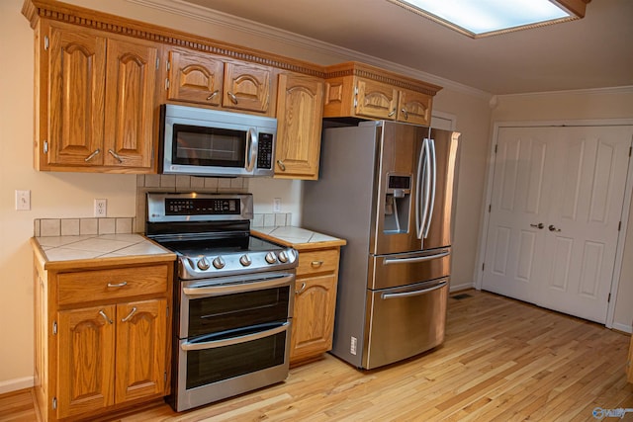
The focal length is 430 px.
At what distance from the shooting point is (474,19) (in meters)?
2.40

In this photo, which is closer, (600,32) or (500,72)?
(600,32)

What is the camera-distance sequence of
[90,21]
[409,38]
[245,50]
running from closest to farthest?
[90,21] < [245,50] < [409,38]

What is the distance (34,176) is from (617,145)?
489cm

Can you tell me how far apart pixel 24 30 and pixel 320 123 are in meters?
1.84

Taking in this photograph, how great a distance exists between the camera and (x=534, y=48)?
10.5 feet

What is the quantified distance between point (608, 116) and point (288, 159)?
339 centimetres

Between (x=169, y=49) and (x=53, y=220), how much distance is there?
119 centimetres

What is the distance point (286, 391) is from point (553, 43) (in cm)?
298

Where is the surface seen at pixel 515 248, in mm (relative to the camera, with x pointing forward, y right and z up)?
(5016, 2300, -434)

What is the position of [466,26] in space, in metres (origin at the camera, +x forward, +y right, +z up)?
(2.52, 0.87, 1.07)

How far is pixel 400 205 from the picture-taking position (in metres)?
3.09

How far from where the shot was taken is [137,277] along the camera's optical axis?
2.22 m

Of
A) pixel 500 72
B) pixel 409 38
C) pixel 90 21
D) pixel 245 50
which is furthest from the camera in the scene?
pixel 500 72

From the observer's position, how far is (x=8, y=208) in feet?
7.82

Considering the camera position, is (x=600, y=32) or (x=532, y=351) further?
(x=532, y=351)

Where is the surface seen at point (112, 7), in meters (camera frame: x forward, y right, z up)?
(2.52, -1.18, 1.18)

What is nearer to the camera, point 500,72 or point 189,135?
point 189,135

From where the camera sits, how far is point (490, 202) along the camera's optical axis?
523 centimetres

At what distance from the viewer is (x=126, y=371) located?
2.26 m

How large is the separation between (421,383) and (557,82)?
3.21 metres

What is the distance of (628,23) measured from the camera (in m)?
2.56

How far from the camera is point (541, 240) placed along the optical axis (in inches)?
189
